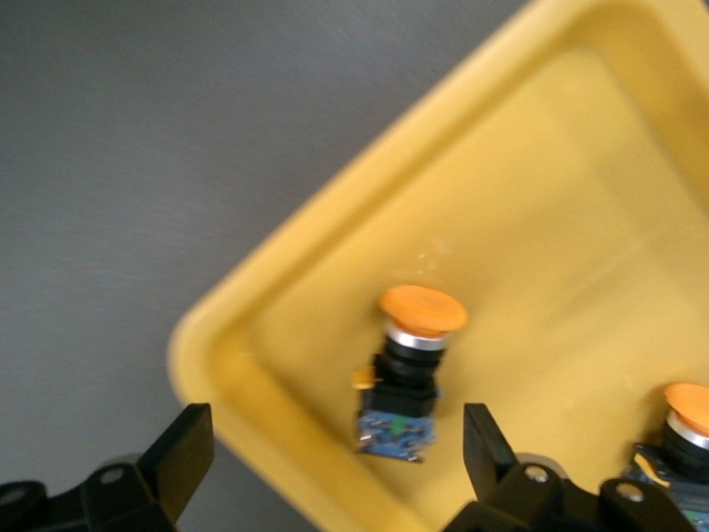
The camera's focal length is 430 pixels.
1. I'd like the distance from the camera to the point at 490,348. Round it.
0.22 metres
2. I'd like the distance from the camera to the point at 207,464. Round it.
0.15 metres
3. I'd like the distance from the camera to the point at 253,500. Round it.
0.25 metres
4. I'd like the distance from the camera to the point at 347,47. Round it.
0.19 metres
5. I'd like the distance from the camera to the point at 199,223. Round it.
0.21 metres
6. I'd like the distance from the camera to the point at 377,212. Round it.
0.21 metres
